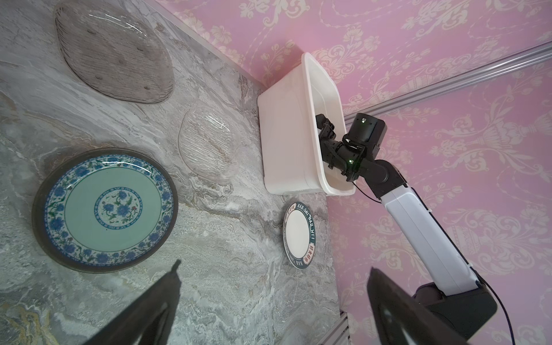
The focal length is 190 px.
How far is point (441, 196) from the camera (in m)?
0.642
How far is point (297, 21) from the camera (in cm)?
45.3
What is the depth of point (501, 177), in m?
0.567
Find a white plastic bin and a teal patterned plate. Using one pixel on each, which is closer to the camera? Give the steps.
White plastic bin: pixel (303, 96), depth ≈ 45.1 cm
Teal patterned plate: pixel (106, 204), depth ≈ 25.8 cm
Depths: 25.8 < 45.1
Closer: teal patterned plate
